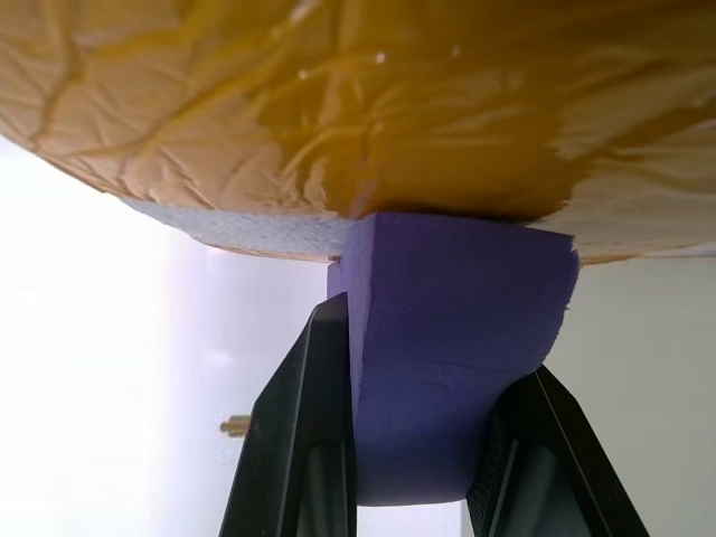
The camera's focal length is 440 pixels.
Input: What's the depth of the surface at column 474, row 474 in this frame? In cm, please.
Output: 7.1
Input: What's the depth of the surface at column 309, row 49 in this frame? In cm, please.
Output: 3.6
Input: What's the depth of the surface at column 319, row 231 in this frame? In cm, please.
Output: 7.4
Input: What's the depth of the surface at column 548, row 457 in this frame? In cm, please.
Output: 6.0
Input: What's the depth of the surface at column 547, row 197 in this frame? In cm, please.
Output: 5.3
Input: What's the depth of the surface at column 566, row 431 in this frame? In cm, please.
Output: 6.2
